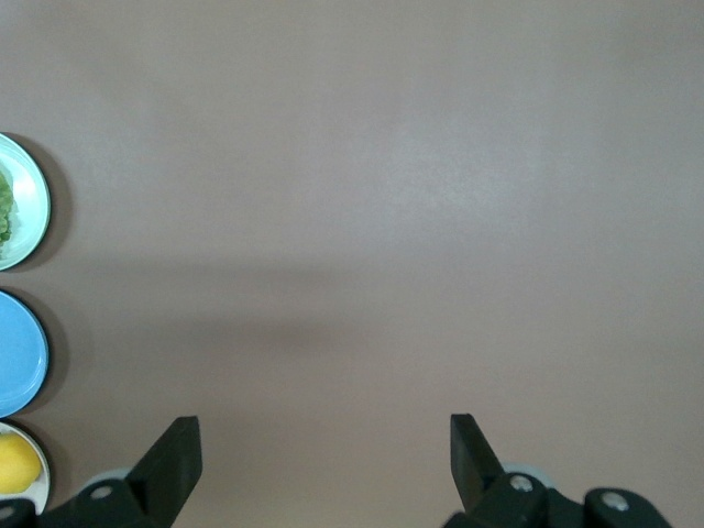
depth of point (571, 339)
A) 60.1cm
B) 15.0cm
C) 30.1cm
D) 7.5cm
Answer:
A
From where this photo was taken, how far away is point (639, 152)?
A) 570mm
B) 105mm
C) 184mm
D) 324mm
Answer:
A
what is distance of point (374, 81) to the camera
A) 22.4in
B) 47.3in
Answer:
A
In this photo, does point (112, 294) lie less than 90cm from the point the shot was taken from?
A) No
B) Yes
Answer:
B
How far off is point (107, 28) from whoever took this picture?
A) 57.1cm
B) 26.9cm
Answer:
A
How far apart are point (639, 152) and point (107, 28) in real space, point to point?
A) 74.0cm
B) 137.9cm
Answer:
A
